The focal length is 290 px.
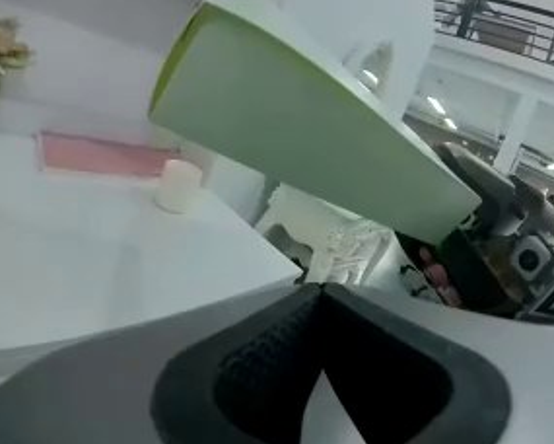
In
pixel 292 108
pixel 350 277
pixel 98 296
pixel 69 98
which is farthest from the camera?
pixel 350 277

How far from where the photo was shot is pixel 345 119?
0.127 m

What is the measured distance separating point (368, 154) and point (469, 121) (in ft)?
15.640

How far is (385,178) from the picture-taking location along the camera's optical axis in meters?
0.161

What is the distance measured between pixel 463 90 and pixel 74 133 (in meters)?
4.510

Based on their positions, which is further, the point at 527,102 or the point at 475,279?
the point at 527,102

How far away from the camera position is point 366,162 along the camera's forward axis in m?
0.149

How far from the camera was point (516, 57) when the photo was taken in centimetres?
254.8

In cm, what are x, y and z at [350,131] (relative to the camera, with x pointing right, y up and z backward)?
(3.5, 4.3, -13.3)

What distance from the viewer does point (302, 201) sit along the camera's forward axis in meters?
1.246

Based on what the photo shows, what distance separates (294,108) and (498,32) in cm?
467.1

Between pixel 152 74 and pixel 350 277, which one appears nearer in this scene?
pixel 152 74

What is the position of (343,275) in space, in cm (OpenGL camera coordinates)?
(31.6, -26.8, -144.5)

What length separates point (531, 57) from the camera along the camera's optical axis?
2.440 meters

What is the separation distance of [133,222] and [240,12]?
518mm

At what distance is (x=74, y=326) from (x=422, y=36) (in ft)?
7.582

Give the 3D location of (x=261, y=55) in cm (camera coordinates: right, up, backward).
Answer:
(-0.7, 6.3, -10.1)

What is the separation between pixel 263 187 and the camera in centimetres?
136.3

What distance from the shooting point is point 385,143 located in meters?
0.141

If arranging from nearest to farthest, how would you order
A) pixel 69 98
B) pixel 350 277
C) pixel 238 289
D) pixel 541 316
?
pixel 541 316
pixel 238 289
pixel 69 98
pixel 350 277

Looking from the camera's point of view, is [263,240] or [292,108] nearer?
[292,108]

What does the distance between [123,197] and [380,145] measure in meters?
0.581

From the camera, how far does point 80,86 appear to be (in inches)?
24.79
